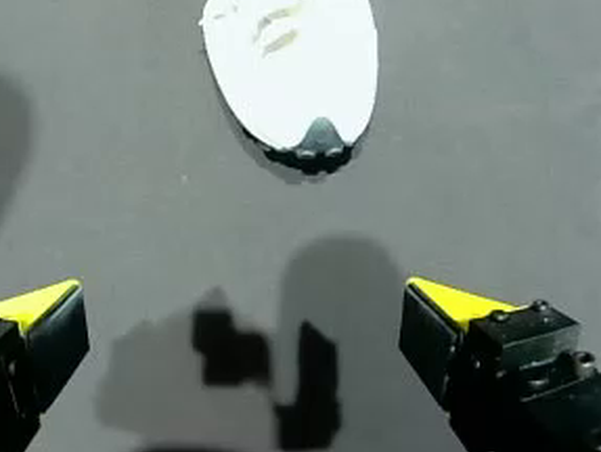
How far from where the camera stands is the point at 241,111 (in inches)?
9.15

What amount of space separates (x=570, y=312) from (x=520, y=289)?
0.159 feet

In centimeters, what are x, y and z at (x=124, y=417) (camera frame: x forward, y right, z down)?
(23.3, -9.8, 11.9)

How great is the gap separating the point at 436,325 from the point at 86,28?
1.034 feet

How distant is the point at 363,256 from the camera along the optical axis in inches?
10.41

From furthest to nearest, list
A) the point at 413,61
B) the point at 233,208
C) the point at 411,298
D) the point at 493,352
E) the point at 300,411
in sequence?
1. the point at 413,61
2. the point at 233,208
3. the point at 300,411
4. the point at 411,298
5. the point at 493,352

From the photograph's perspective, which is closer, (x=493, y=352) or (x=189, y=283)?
(x=493, y=352)

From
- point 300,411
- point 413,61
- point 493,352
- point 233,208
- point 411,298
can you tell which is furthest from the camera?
point 413,61

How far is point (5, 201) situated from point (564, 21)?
0.47m

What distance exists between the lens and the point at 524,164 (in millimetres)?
284

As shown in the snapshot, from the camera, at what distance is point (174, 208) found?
0.859ft

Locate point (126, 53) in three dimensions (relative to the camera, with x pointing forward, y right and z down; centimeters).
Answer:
(28.1, -12.4, -12.1)

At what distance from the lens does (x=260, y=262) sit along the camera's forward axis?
0.851ft

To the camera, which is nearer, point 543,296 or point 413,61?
point 543,296

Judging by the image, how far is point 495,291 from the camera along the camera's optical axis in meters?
0.27

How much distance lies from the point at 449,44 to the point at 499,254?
15.7cm

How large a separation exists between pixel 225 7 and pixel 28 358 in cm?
22.1

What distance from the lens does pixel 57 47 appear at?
278 mm

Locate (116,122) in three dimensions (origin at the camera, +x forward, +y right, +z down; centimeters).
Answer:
(27.0, -12.2, -6.6)

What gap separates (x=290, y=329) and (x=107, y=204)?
135 millimetres

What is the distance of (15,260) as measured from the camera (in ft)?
0.81

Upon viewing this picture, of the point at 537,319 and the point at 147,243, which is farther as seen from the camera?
the point at 147,243

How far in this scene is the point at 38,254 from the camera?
24.8cm
